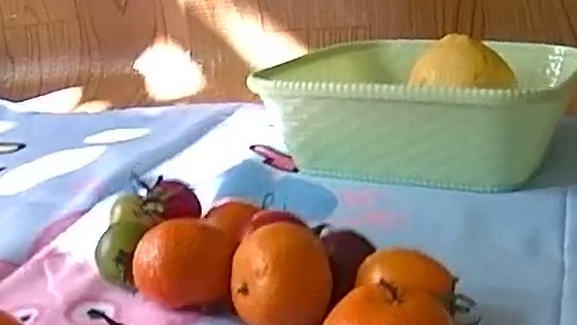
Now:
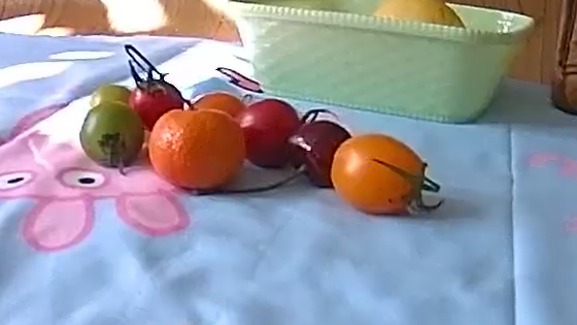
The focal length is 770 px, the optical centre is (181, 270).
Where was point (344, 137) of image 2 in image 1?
[367, 251]
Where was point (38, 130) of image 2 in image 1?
[56, 247]
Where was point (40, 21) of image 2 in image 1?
[78, 94]
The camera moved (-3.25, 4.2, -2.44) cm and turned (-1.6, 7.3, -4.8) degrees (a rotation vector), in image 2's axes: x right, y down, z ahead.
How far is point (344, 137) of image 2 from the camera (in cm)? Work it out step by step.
Match in image 1: (367, 251)
Lens distortion: small
With the camera's turn undone = (367, 251) rotated by (1.6, -7.3, 4.8) degrees = (268, 241)
Shift in y = 241 − 137 = 104 px
Pixels from centre = 241 − 270 = -29 px
Depth = (focal length × move down − pixels from centre × move ahead) / shift = (770 × 4.2 − (-29) × (-2.44)) / 104 = (3234 − 70.76) / 104 = 3163.24 / 104 = 30.4 cm
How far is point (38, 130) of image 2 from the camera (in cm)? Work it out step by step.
Match in image 1: (56, 247)
Lens distortion: small
With the camera's turn undone = (56, 247) rotated by (1.6, -7.3, 4.8) degrees = (-44, 210)
Shift in x = -44 − 38 = -82 px
Pixels from centre = -44 − 181 = -225 px
Depth = (focal length × move right − pixels from centre × move ahead) / shift = (770 × (-3.25) − (-225) × (-2.44)) / (-82) = (-2502.5 − 549) / (-82) = -3051.5 / (-82) = 37.2 cm
